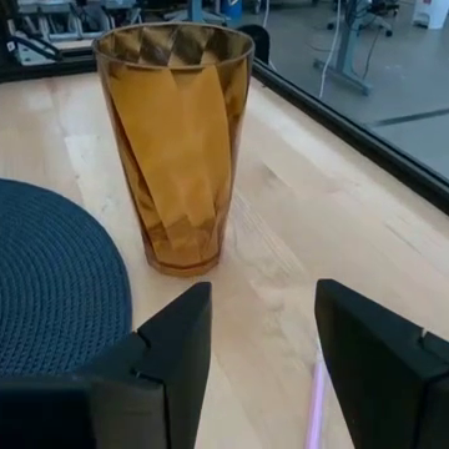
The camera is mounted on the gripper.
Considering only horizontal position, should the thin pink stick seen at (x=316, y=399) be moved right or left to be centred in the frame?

Left.

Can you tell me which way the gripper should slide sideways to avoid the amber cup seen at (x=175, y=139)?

Right.

